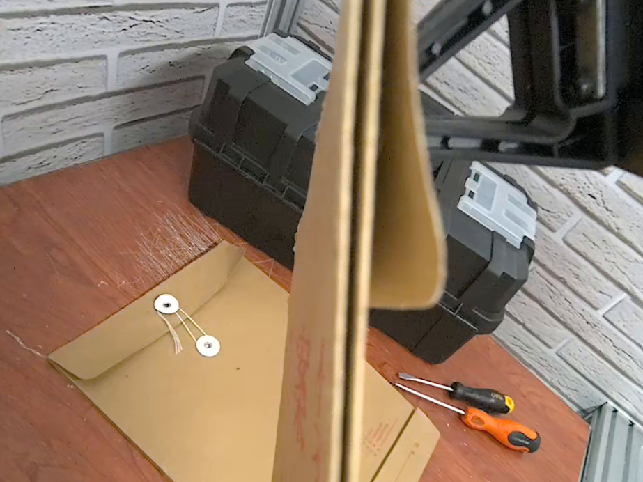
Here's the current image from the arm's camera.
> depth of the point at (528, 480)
About 53.7 centimetres.
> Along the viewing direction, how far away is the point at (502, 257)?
About 51.1 centimetres.
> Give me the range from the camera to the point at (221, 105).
About 53.8 centimetres.
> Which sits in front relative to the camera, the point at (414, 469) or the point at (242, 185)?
The point at (414, 469).
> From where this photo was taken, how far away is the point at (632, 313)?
About 64.6 centimetres.
